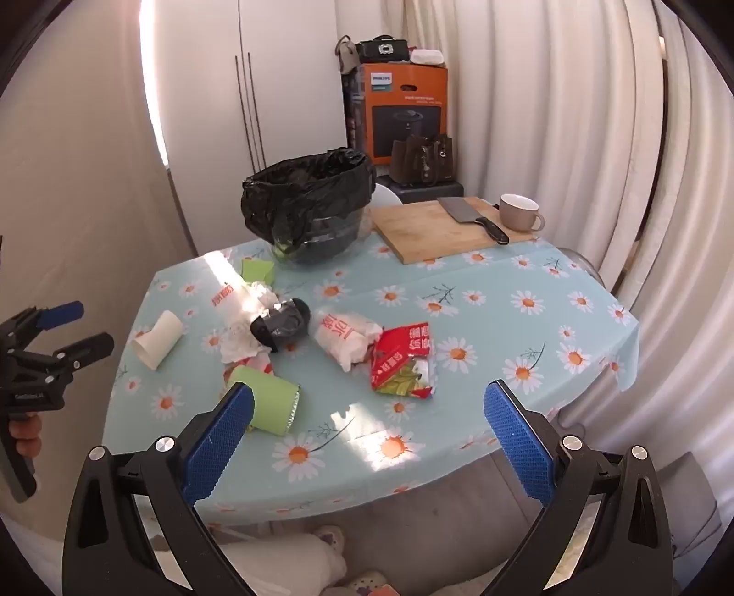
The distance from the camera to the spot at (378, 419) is 30.9 centimeters.
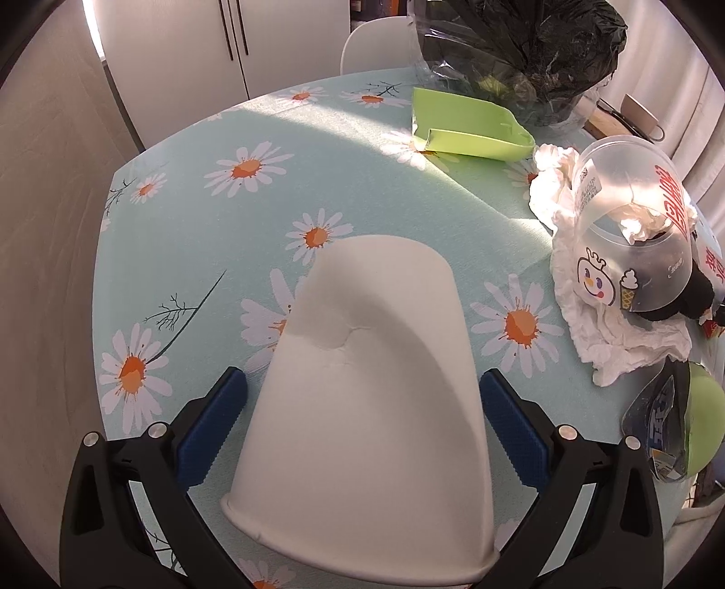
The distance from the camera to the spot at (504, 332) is 12.3 centimeters.
